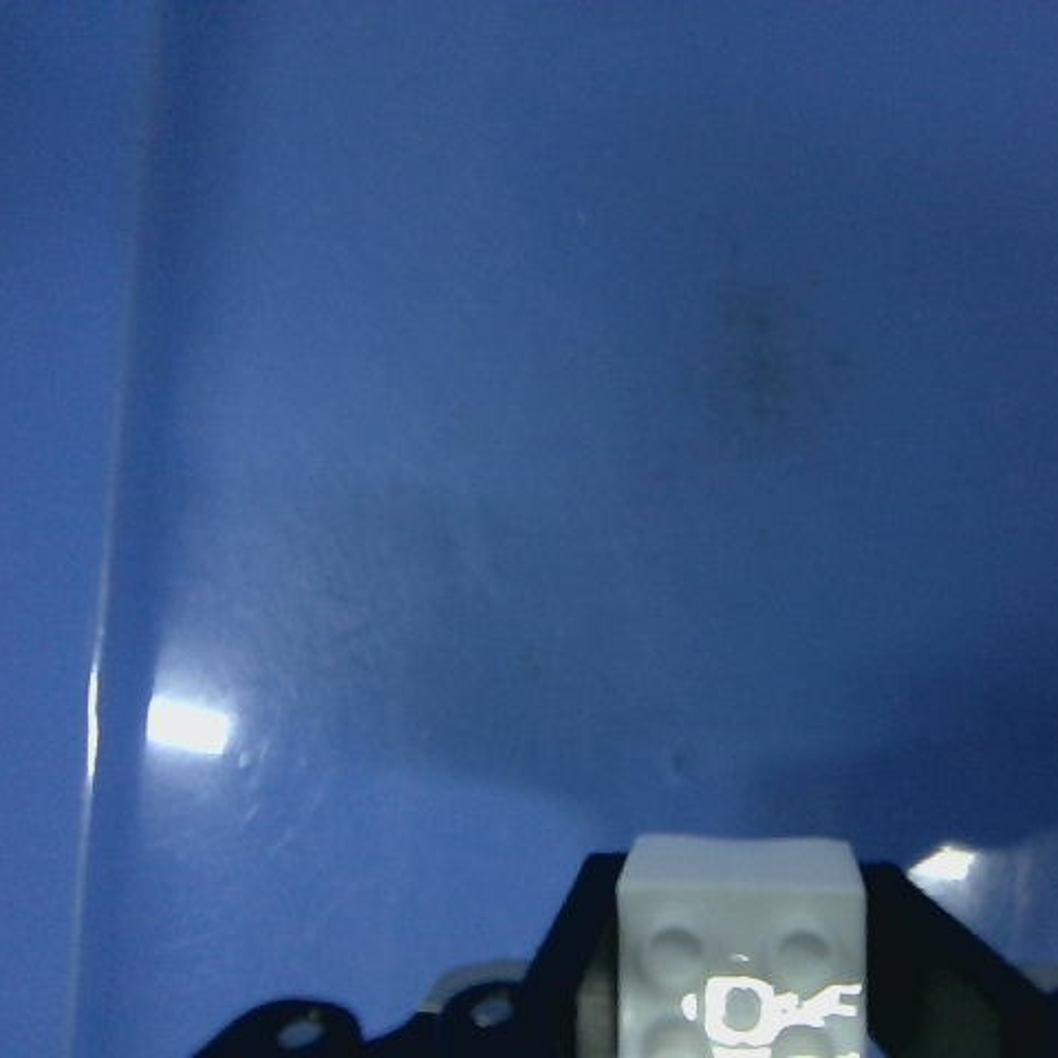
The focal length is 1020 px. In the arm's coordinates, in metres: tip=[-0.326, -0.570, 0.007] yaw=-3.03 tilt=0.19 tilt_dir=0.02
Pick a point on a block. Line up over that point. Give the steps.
Block: pixel (741, 959)
Spot straight below the gripper: (750, 898)
Error right in the image ≈ 0.003 m
Error up in the image ≈ 0.007 m, after correcting for the viewing angle (in raw pixels, the point is below the landing spot)
Image right, in the arm's axes = (cos(yaw), sin(yaw)) = (cos(-3.03), sin(-3.03)) = (-0.994, -0.111)
Image up, in the arm's axes = (-sin(yaw), cos(yaw)) = (0.111, -0.994)
Move = error right * image right + error up * image up = 0.003 * (-0.994, -0.111) + 0.007 * (0.111, -0.994) = (-0.002, -0.007) m
New position = tip + move = (-0.326, -0.570) + (-0.002, -0.007) = (-0.328, -0.577) m
Length of the move = sqrt((-0.002)^2 + (-0.007)^2) = 0.007 m
Lined up before the move (within 0.02 m)? 0.007 < 0.02, so yes
